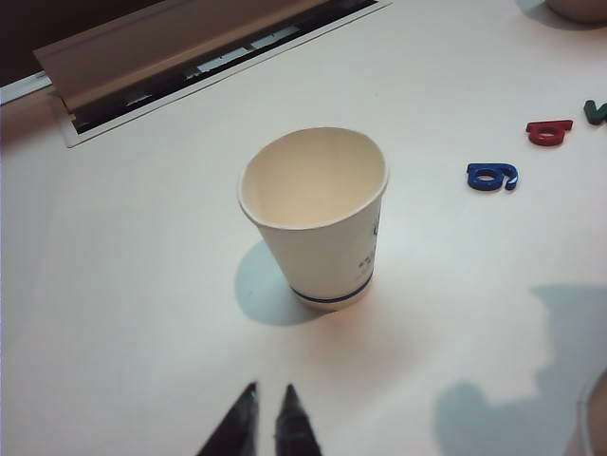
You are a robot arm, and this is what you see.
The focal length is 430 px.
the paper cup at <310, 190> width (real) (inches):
2.6
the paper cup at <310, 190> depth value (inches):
9.7
